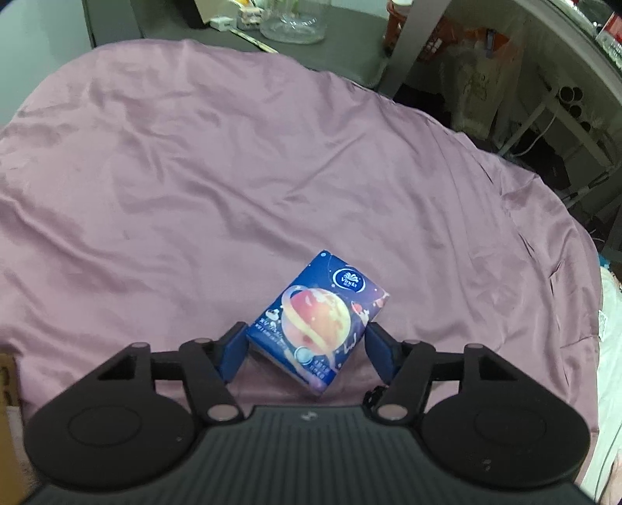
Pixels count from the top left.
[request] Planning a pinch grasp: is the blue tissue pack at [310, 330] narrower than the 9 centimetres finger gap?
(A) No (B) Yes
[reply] B
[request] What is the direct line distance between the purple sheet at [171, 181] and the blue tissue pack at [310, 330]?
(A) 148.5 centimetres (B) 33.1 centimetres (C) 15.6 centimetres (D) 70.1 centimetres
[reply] C
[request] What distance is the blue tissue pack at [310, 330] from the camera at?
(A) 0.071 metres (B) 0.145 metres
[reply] B
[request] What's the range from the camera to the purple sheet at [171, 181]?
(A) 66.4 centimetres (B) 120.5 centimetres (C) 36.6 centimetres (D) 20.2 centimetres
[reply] D
